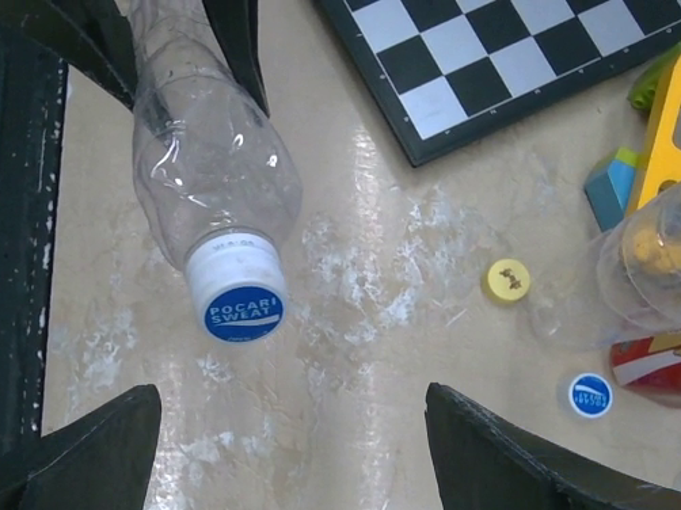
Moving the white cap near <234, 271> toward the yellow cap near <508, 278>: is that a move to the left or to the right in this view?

right

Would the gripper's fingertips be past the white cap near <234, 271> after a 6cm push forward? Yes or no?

yes

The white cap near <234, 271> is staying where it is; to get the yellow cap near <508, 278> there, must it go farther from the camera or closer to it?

closer

